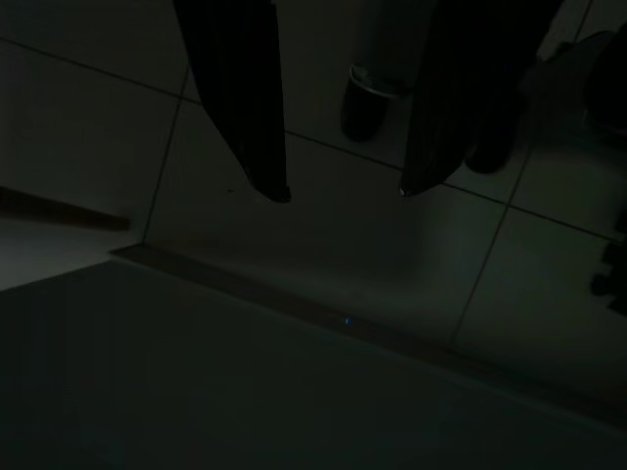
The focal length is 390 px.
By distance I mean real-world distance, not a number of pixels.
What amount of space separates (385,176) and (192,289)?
349 millimetres

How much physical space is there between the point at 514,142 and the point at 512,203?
0.10 meters

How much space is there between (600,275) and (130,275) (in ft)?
2.50

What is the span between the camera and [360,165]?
63.3 centimetres

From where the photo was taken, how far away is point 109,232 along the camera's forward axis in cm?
66.5

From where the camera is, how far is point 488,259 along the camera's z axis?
2.183ft

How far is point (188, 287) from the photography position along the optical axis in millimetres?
574

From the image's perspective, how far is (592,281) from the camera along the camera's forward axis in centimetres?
66.4

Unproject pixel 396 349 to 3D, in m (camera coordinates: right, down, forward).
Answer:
(0.139, 0.179, 0.637)

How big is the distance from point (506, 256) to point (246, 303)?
0.45 metres

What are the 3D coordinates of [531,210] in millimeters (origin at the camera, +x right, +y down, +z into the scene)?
(368, -50, 644)

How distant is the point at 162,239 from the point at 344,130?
0.36 m

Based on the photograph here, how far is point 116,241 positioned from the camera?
0.70 meters

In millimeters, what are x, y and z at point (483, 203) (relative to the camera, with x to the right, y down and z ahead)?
(286, -62, 643)

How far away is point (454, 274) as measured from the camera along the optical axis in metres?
0.67

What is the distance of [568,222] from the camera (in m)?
0.65

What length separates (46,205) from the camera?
52.8 centimetres

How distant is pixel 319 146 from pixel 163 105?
0.886 ft
